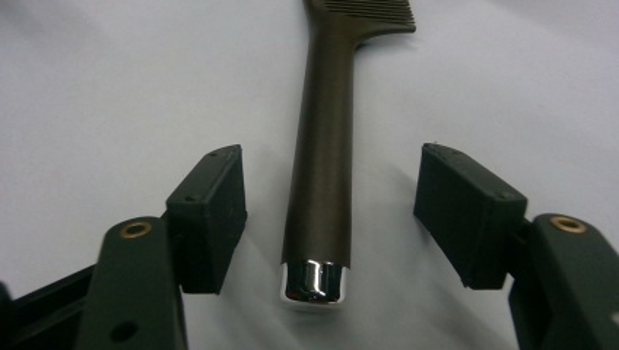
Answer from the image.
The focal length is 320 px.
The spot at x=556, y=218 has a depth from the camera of 64 millimeters.
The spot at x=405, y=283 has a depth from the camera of 94 millimeters.
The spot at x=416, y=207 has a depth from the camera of 103 millimeters.
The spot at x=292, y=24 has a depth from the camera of 150 millimeters.
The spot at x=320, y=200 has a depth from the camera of 86 millimeters.
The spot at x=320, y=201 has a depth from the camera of 86 millimeters.
